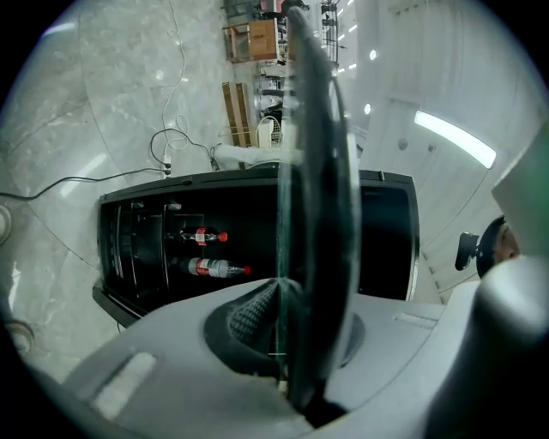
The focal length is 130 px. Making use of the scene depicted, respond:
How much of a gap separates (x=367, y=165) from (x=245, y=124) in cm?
280.2

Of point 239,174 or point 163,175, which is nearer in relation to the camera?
point 239,174

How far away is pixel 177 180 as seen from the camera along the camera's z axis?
23.2 centimetres

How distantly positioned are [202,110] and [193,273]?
56.34 inches

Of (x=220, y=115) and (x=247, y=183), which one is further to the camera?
(x=220, y=115)

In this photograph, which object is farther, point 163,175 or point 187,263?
point 163,175

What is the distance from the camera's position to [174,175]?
731mm

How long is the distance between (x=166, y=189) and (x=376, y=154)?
3524 millimetres

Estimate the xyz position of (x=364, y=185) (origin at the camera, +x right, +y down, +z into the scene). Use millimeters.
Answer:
(166, -59, 212)

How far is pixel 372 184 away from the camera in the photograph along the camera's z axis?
0.691ft

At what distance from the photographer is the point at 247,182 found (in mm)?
223

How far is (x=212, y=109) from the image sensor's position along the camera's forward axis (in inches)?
43.53

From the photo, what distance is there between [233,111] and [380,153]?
298.7 cm

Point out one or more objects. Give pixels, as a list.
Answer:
- shelf (244, 201)

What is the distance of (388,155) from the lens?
1.981 meters

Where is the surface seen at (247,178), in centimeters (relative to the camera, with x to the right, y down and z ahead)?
(-5.0, -6.9, 22.4)

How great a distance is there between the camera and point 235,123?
1617 millimetres

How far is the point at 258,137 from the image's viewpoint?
4.868 ft
